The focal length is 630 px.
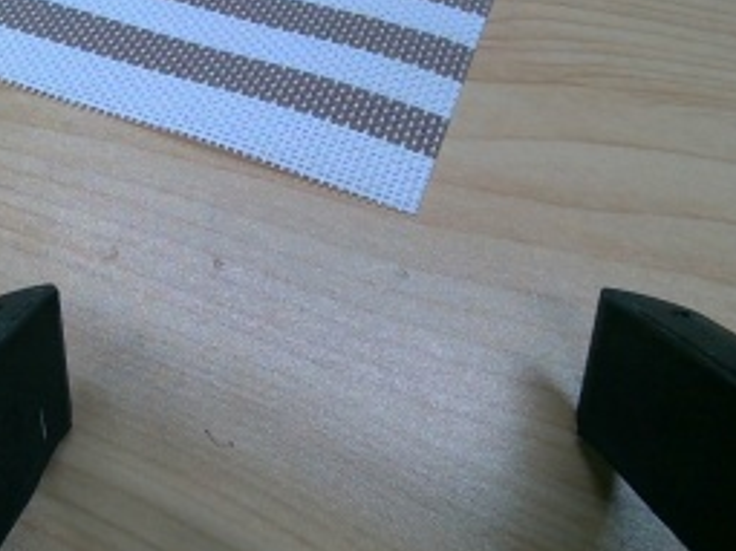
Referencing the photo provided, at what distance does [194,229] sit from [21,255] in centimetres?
3.3

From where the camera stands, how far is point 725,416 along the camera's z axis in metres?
0.071

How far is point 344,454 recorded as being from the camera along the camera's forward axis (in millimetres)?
100

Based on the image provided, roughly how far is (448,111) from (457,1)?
1.39 inches

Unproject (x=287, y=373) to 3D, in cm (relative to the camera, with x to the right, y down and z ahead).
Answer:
(-1.4, 1.7, 10.5)

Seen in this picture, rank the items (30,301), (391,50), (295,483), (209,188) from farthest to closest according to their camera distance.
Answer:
1. (391,50)
2. (209,188)
3. (295,483)
4. (30,301)

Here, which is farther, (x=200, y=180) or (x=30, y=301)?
(x=200, y=180)

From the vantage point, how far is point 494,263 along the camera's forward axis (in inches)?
4.77

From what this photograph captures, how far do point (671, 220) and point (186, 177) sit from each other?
95 mm

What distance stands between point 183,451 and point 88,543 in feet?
0.063

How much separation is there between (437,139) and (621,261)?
1.67 inches

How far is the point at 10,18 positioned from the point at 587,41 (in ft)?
0.441

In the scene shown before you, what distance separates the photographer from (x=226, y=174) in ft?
0.403

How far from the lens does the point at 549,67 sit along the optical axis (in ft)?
0.485

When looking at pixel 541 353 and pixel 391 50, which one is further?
pixel 391 50

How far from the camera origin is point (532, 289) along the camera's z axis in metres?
0.120

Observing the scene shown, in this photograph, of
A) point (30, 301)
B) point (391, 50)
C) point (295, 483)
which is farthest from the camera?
point (391, 50)

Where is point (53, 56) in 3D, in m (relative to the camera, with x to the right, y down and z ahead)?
(-0.070, -0.049, 0.132)

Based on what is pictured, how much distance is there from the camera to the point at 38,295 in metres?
0.076

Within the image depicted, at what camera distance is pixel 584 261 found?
12.4cm

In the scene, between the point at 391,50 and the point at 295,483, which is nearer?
the point at 295,483

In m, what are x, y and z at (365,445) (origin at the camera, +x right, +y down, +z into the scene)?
(-0.001, 0.027, 0.101)

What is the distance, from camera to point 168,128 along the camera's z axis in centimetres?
12.6
